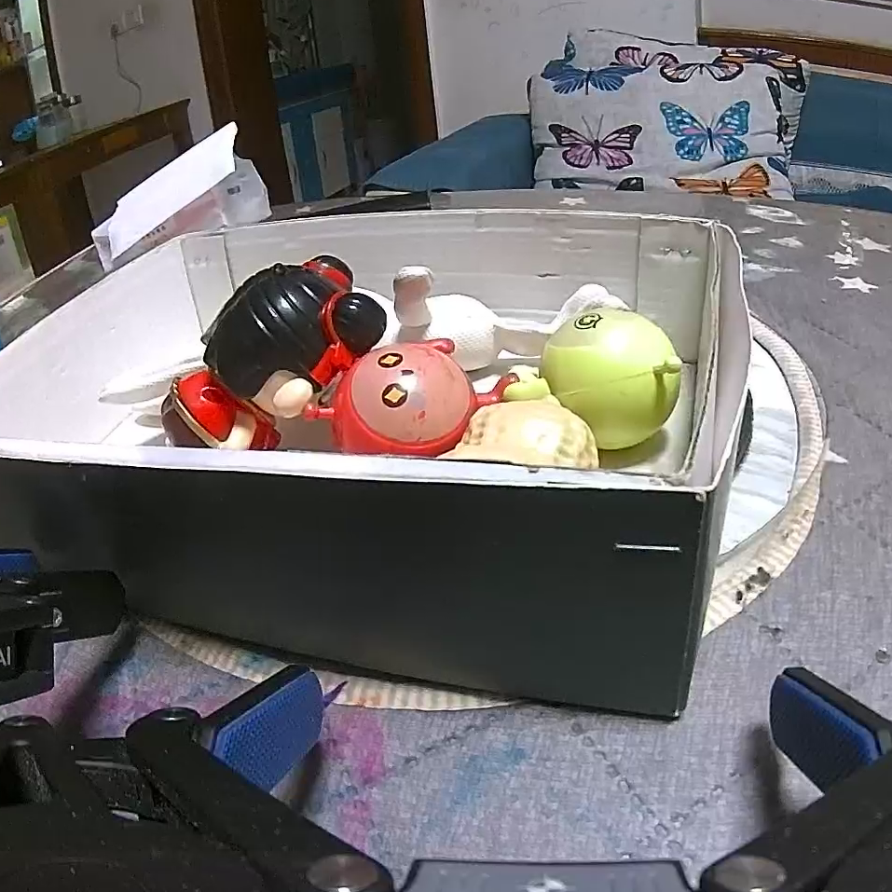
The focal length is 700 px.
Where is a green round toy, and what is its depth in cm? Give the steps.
Location: (616, 377)
Edge pixels: (569, 318), (662, 426)
Size in pixels = √((662 − 569)² + (426 − 318)²) = 143 px
Actual size ≈ 4.8 cm
Depth = focal length × actual size / size in pixels = 700 × 4.8 / 143 = 23.5 cm
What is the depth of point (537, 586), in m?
0.145
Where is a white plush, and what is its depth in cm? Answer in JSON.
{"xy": [453, 317], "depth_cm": 27.7}
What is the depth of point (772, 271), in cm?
39.4
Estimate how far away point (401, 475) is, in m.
0.134
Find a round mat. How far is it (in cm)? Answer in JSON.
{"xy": [779, 457], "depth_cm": 24.9}
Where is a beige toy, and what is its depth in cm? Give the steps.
Location: (537, 438)
Edge pixels: (467, 428), (592, 434)
Size in pixels = √((592 − 467)² + (434 − 428)²) = 125 px
Actual size ≈ 3.7 cm
Depth = focal length × actual size / size in pixels = 700 × 3.7 / 125 = 20.7 cm
